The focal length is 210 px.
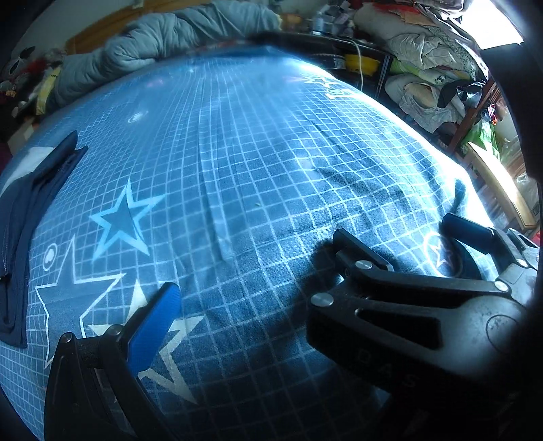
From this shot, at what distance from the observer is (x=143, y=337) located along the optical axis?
71 mm

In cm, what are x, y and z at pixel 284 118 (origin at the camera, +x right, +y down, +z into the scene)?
(1.8, -13.7, 24.0)

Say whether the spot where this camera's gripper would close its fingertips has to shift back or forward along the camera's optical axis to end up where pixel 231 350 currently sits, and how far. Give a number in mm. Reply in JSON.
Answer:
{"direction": "back", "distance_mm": 27}

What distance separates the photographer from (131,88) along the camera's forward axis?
1.385 ft

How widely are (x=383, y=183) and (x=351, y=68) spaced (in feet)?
4.552

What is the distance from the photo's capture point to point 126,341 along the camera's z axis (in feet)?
0.203

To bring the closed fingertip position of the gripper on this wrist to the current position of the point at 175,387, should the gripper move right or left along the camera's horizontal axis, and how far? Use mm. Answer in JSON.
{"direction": "left", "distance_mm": 55}

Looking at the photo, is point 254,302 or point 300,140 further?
point 300,140

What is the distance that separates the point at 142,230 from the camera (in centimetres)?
15.2

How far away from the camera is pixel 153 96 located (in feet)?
1.104

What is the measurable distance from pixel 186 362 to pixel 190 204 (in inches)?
4.77

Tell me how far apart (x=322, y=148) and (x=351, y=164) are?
0.114ft

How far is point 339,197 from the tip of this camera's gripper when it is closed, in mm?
89

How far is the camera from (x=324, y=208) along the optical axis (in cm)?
15.8

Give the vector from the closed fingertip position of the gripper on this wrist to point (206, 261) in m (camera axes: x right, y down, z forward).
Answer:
(-0.042, -0.011, 0.005)

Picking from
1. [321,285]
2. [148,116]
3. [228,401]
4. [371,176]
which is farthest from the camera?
[148,116]

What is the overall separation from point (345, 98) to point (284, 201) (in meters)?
0.252

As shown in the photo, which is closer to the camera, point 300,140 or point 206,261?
point 206,261

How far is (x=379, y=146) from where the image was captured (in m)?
0.202

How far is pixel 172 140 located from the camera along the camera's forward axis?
225mm

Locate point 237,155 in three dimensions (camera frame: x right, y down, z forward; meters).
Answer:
(-0.032, -0.071, 0.199)

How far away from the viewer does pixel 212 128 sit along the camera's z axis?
235 millimetres

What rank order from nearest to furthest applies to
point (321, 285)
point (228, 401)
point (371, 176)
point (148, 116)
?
point (228, 401), point (321, 285), point (371, 176), point (148, 116)

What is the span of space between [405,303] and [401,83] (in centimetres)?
139.7

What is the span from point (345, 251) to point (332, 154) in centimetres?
12.1

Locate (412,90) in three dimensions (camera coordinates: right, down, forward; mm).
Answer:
(821, -786, 800)

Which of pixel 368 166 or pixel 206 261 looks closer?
pixel 206 261
